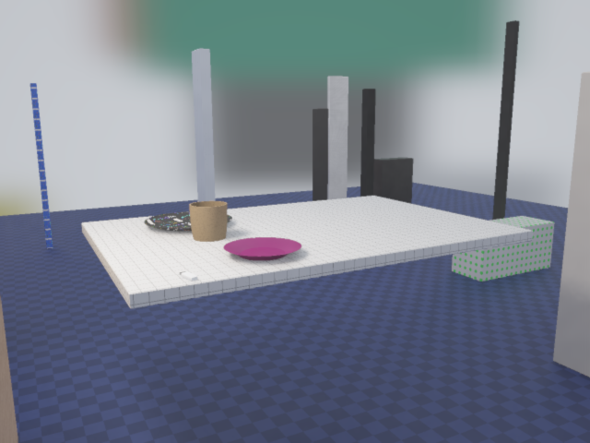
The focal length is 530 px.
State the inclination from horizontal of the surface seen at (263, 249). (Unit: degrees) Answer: 2
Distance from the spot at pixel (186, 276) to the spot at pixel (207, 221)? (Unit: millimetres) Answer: 306
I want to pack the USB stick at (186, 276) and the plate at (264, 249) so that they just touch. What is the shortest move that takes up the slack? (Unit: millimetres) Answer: 121
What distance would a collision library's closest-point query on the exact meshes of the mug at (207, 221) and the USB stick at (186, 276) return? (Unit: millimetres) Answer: 270
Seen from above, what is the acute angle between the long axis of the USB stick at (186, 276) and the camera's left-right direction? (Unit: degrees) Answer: 50
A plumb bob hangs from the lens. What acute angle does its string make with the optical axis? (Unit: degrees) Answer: 79
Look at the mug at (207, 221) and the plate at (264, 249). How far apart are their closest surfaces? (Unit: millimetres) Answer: 87
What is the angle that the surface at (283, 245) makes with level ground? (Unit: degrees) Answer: 22
